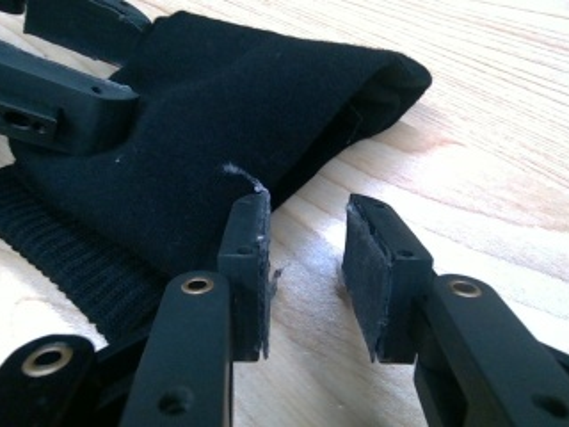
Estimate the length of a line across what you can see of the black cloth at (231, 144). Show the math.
Real span ≈ 6.9 cm
Edges: (147, 37), (278, 203)
Span in pixels = √((278 − 147)² + (203 − 37)²) = 211 px
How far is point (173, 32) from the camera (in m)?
0.123
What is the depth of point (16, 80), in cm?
9.3
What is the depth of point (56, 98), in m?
0.088
